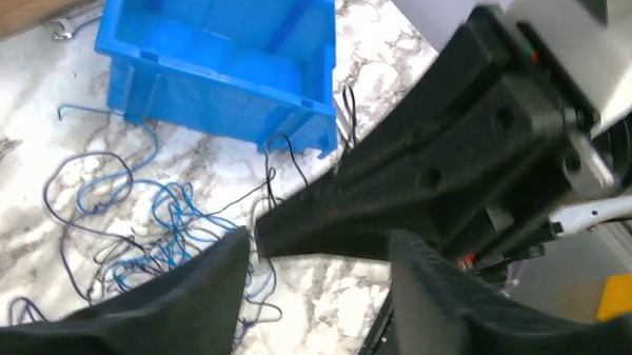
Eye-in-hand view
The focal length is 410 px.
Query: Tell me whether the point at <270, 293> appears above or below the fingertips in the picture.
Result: Below
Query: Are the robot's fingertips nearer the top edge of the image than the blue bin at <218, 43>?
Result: No
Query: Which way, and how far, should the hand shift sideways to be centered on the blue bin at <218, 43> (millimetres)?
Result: 135 millimetres left
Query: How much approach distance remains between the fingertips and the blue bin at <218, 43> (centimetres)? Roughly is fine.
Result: Around 35 centimetres
